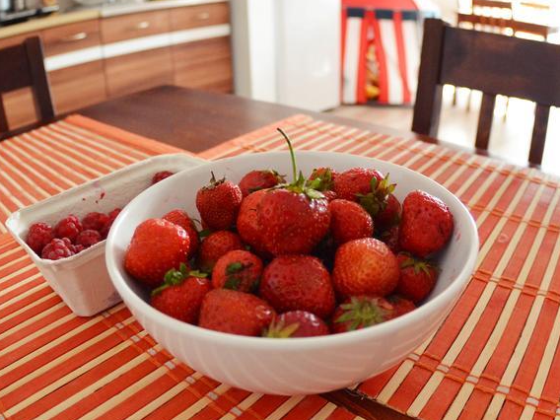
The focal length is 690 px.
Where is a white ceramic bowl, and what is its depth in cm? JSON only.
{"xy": [309, 351], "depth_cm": 50.3}
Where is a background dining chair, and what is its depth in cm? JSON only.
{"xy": [553, 90], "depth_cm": 95.1}
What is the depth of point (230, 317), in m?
0.528
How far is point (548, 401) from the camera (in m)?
0.579
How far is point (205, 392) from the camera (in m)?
0.588
